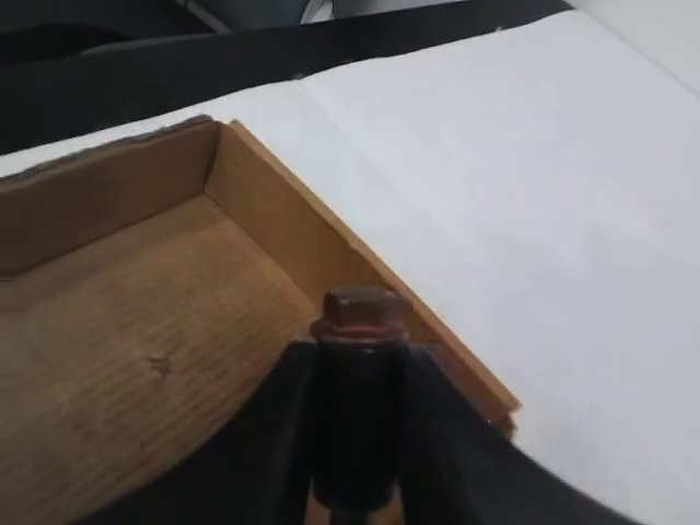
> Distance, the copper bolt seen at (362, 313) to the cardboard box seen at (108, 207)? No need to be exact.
5 inches
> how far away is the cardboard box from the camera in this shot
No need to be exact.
8 inches
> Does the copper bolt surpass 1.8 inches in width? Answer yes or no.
no
